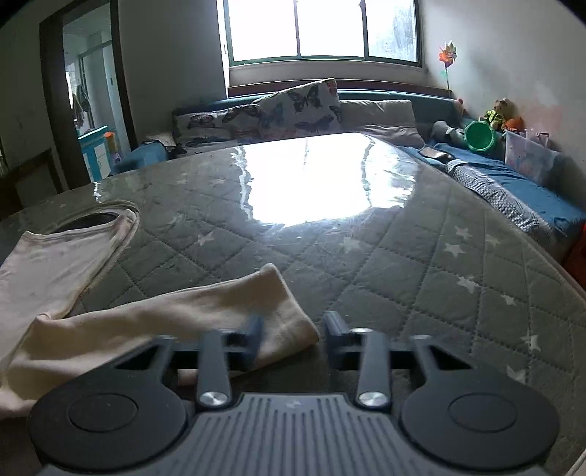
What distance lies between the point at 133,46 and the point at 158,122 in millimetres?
700

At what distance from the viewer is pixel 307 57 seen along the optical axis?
2.161 meters

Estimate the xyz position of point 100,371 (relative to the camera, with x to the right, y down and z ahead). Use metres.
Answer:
(-0.057, 0.034, 0.061)

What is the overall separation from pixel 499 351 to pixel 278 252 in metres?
0.198

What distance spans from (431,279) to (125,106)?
7.548 feet

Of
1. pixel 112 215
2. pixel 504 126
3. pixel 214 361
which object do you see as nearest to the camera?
pixel 214 361

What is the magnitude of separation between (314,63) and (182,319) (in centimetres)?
269.3

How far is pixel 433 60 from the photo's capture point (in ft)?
6.497

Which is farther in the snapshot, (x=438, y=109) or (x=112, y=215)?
(x=438, y=109)

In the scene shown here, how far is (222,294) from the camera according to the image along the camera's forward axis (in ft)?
0.516

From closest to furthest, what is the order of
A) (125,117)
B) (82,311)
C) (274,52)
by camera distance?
(82,311) < (125,117) < (274,52)

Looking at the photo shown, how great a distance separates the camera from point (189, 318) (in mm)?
145

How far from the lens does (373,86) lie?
1948 millimetres

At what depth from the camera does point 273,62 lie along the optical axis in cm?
206.5

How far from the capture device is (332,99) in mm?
1626

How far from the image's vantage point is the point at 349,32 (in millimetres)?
2007

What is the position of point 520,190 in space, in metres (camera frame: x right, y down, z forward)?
(1.174, -0.337, 1.017)

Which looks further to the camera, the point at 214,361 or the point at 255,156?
the point at 255,156

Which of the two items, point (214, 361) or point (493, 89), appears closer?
point (214, 361)

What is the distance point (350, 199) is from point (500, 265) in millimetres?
188

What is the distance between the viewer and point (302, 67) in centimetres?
211.4

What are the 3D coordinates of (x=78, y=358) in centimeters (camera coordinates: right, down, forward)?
(-13.4, 6.4, 12.2)

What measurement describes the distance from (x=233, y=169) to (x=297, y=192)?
0.526 ft
